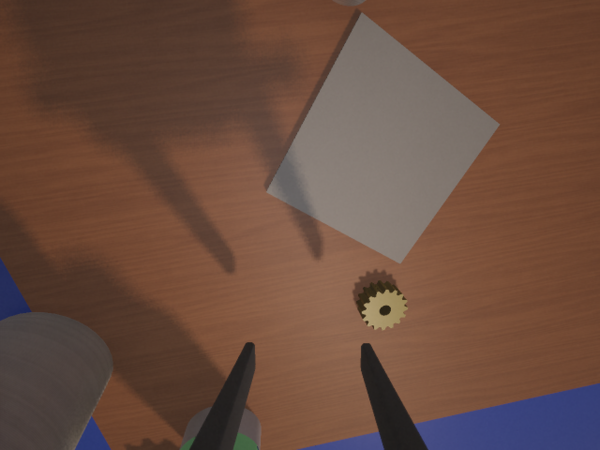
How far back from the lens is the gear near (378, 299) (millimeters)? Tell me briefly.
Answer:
About 130mm from the camera.
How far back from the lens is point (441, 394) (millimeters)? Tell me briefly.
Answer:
About 171mm from the camera.
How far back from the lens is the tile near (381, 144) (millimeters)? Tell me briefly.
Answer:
About 112mm from the camera.
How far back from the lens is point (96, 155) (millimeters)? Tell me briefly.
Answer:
About 104mm from the camera.
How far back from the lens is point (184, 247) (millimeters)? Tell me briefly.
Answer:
About 120mm from the camera.
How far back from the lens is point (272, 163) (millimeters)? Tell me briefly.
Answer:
About 113mm from the camera.
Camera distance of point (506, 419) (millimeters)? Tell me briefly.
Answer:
Around 191mm.
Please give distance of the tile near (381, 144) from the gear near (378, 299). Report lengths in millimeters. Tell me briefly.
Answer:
80mm
